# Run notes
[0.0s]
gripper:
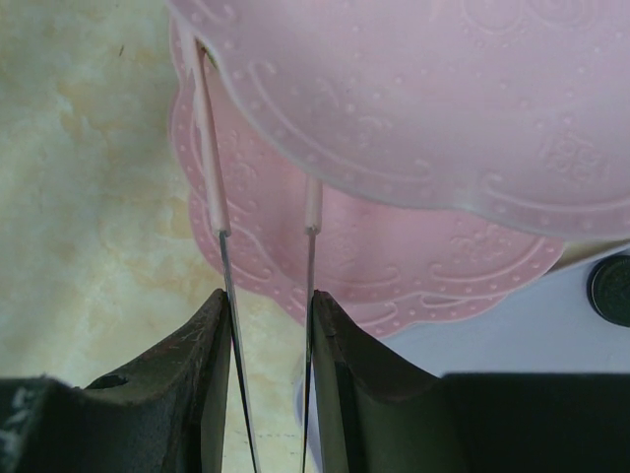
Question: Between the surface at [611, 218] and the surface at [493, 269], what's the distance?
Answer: About 9.8 centimetres apart.

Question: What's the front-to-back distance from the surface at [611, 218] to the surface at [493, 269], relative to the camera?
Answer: Around 9.5 centimetres deeper.

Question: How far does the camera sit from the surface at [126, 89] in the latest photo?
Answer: 30.0 centimetres, roughly.

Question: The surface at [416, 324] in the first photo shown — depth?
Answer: Depth: 29.5 centimetres.

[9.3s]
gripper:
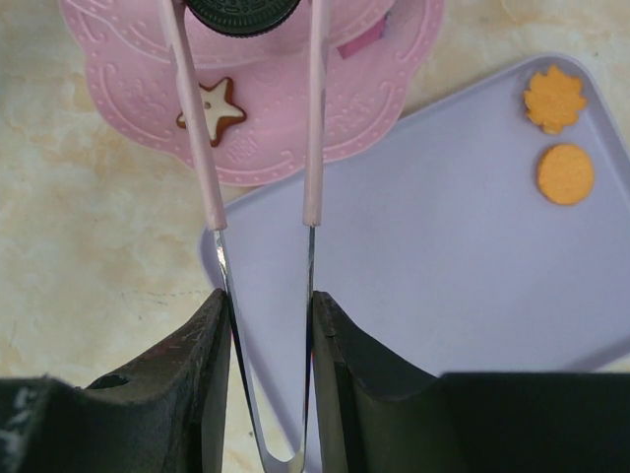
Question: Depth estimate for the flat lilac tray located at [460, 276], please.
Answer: The camera is 31.7 centimetres from the flat lilac tray located at [460, 276].

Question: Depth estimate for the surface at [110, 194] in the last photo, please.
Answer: It's 30.3 centimetres away.

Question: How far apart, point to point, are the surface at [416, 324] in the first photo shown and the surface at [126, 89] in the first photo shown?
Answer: Roughly 26.6 centimetres.

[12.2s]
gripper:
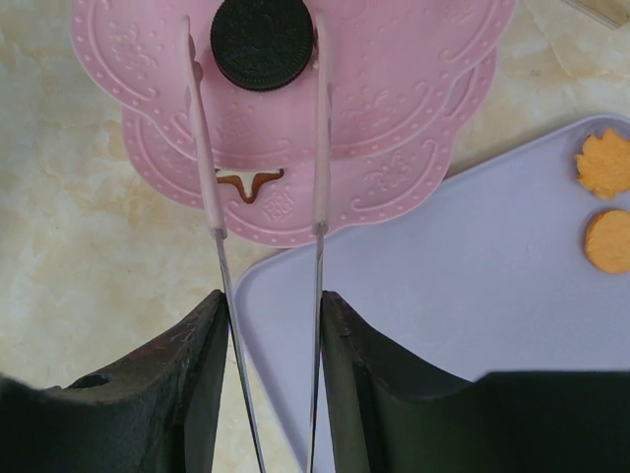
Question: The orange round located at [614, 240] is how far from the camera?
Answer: Close to 30.2 centimetres.

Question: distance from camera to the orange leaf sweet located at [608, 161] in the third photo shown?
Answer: Looks like 29.3 centimetres.

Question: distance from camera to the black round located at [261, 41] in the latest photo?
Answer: Roughly 18.6 centimetres from the viewpoint.

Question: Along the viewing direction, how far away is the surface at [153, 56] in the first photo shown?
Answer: 30.1 centimetres, roughly.

